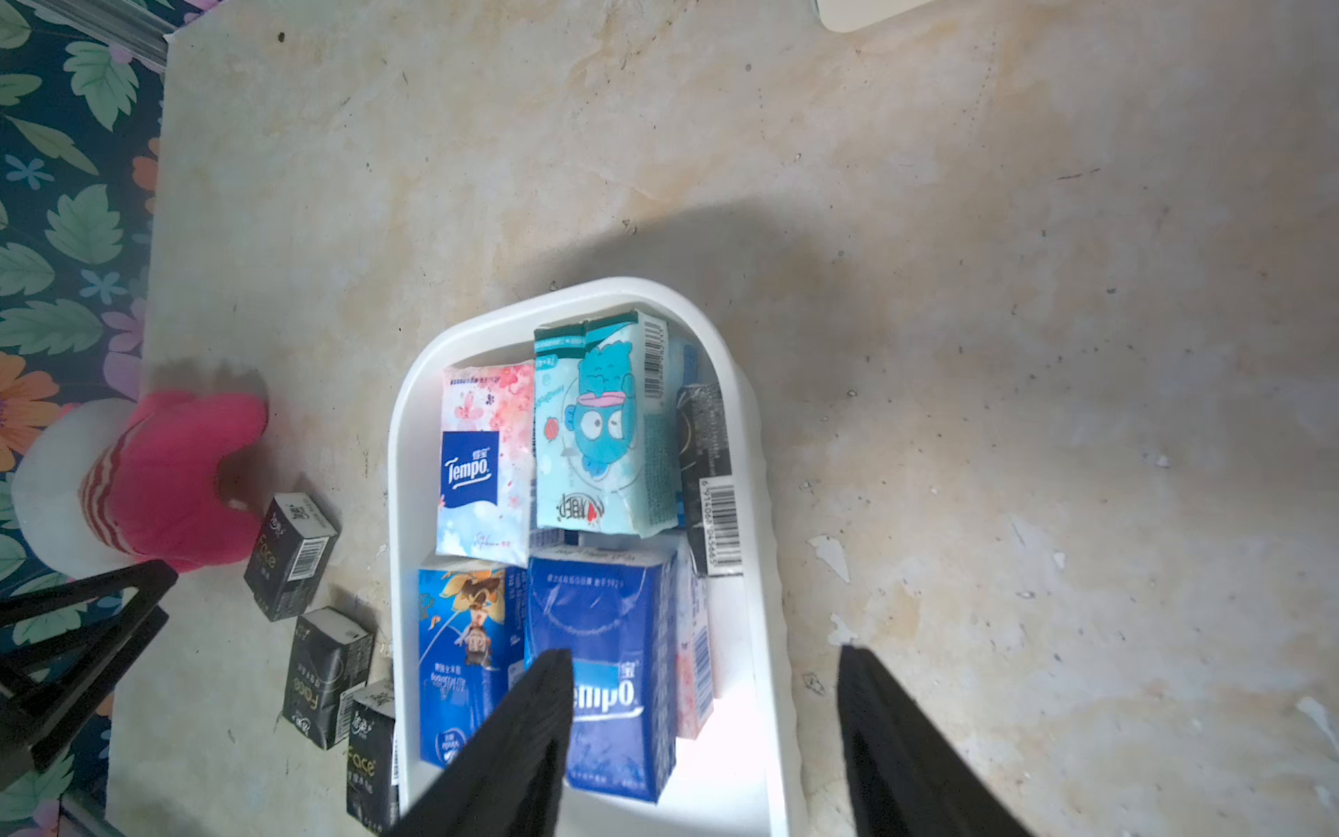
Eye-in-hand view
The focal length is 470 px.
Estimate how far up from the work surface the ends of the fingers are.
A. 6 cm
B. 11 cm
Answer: B
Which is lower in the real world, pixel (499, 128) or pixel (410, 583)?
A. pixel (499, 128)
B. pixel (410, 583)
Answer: A
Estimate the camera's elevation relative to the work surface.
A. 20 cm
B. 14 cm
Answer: A
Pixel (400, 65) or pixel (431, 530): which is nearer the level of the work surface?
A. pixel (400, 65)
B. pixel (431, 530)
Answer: A
